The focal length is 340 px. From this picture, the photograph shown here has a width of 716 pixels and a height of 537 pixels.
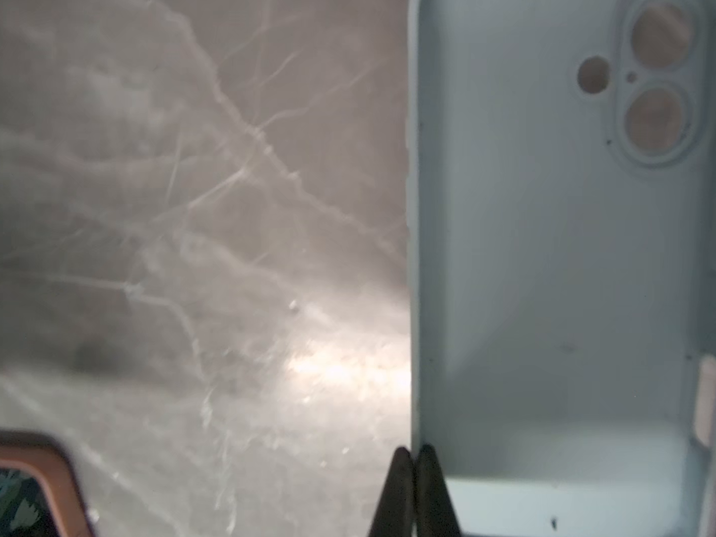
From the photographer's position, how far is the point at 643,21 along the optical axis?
3.53 inches

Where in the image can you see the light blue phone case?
(561, 267)

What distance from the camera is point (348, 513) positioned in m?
0.17

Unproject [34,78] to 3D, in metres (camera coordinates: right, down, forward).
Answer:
(-0.124, -0.070, 0.156)

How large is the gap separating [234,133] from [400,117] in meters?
0.06

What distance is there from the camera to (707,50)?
0.09 meters

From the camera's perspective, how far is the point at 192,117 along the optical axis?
14.0 cm

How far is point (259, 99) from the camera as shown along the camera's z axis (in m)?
0.13

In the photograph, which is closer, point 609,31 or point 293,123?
point 609,31

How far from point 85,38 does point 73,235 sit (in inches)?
2.94

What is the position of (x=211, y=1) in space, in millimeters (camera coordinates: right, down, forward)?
(-49, -87, 128)

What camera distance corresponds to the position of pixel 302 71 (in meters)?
0.12

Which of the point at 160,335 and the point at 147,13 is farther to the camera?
the point at 160,335

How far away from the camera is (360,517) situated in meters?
0.17

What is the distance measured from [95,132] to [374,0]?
0.395 feet

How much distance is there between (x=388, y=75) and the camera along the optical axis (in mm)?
116

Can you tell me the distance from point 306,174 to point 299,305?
0.05m

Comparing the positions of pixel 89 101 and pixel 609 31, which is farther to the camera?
pixel 89 101
